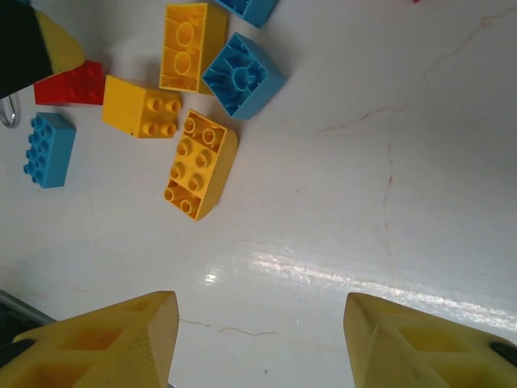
<question>Should the camera swing right or left to bring the small blue brick at (x=52, y=137) toward the centre of the view?
1. left 2. right</question>
<answer>1. left</answer>
<question>If the small blue brick at (x=52, y=137) were moved to the other side of the yellow brick at (x=144, y=112), which way would it travel in the picture, left or right?
1. left 2. right</question>
<answer>2. right</answer>
<question>To set a block down between the yellow brick at (x=144, y=112) and the metal clip in the image, which side of the metal clip should it go on, left or right?
1. right 2. left</question>
<answer>1. right</answer>
<question>Does the metal clip lie within pixel columns width / 2 to width?
1. yes 2. no</question>
<answer>2. no</answer>
<question>If the arm drove the camera straight at either of the yellow brick at (x=144, y=112) or the metal clip at the same speed, which would leave more time to stop before impact?
1. the metal clip 2. the yellow brick</question>
<answer>1. the metal clip</answer>
